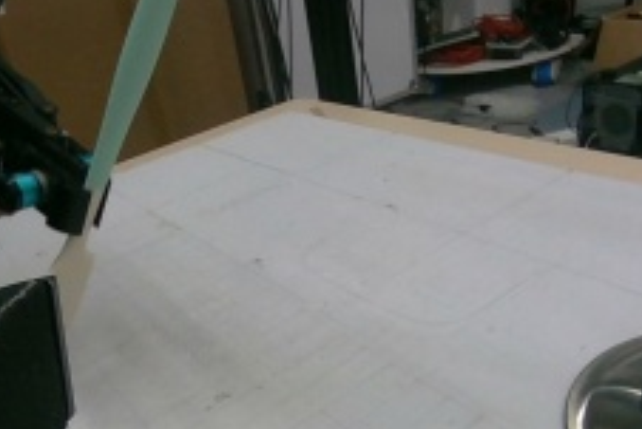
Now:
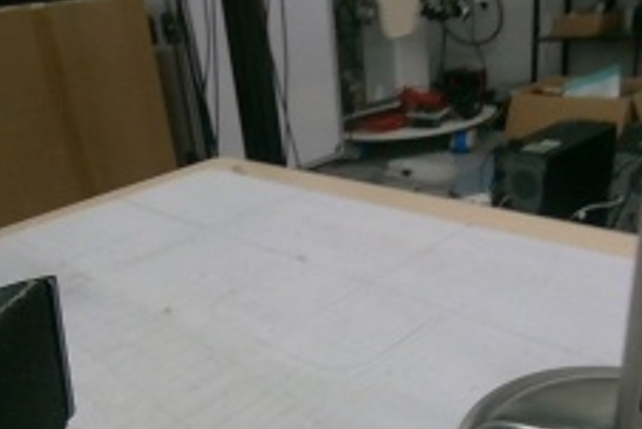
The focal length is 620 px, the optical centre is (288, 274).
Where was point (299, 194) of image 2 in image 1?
[384, 138]
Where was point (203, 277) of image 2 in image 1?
[290, 226]
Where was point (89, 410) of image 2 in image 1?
[187, 363]
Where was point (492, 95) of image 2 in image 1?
[581, 21]
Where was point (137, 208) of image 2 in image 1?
[219, 155]
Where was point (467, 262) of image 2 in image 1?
[569, 212]
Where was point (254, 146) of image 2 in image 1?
[327, 84]
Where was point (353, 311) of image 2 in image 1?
[449, 263]
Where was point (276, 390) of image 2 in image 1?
[374, 345]
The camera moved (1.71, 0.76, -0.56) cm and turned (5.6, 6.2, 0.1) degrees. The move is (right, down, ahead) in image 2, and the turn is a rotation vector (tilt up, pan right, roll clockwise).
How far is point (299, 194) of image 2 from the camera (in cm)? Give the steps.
In image 1: (384, 138)
Lens distortion: small
Corrected for the turn = (384, 138) rotated by (-5.6, -6.2, -0.1) degrees = (315, 201)
Shift in x = 315 - 299 = 16 px
Pixels from centre = 315 - 288 = 27 px
Depth = (focal length × move right - pixels from centre × move ahead) / shift = (620 × 1.71 - 27 × (-0.56)) / 16 = (1060.2 - (-15.12)) / 16 = 1075.32 / 16 = 67.2 cm
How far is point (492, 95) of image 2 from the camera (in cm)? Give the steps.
In image 1: (581, 21)
Lens distortion: small
Corrected for the turn = (581, 21) rotated by (-5.6, -6.2, -0.1) degrees = (494, 98)
Shift in y = 98 - 95 = 3 px, too small to triangulate
Depth ≈ 344.1 cm
